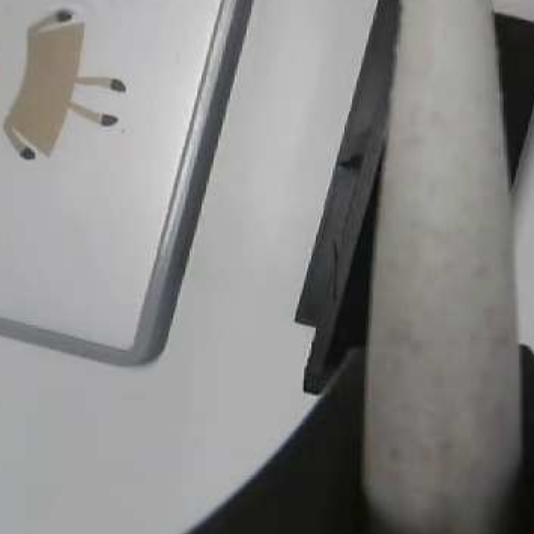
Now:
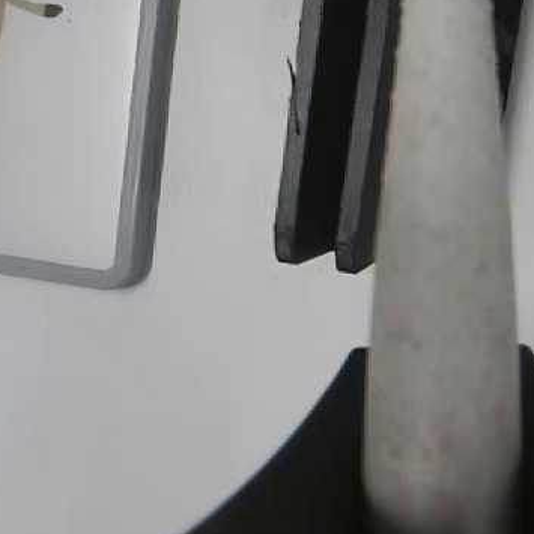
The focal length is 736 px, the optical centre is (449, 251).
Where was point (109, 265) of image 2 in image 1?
[128, 344]
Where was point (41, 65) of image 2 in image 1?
[92, 165]
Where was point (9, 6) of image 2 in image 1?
[71, 112]
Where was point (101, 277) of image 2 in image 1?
[121, 356]
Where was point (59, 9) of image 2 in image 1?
[115, 120]
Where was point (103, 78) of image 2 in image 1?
[146, 183]
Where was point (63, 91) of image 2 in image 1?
[109, 189]
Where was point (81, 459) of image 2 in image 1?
[79, 518]
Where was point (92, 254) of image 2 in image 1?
[111, 334]
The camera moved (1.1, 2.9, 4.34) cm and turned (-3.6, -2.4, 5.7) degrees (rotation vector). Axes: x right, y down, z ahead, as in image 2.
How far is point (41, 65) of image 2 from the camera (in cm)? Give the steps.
In image 1: (92, 165)
Lens distortion: small
Without the rotation = (92, 165) rotated by (3.6, 2.4, -5.7) degrees = (118, 154)
Disparity in y = 154 − 65 = 89 px
Pixels from centre = 154 − 251 = -97 px
Depth = (focal length × move down − pixels from centre × move ahead) / disparity = (736 × 2.9 − (-97) × 4.34) / 89 = (2134.4 − (-420.98)) / 89 = 2555.38 / 89 = 28.7 cm
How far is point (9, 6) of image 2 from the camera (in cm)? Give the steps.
In image 1: (71, 112)
Lens distortion: small
Without the rotation = (71, 112) rotated by (3.6, 2.4, -5.7) degrees = (91, 104)
Disparity in y = 104 − 6 = 98 px
Pixels from centre = 104 − 251 = -147 px
Depth = (focal length × move down − pixels from centre × move ahead) / disparity = (736 × 2.9 − (-147) × 4.34) / 98 = (2134.4 − (-637.98)) / 98 = 2772.38 / 98 = 28.3 cm
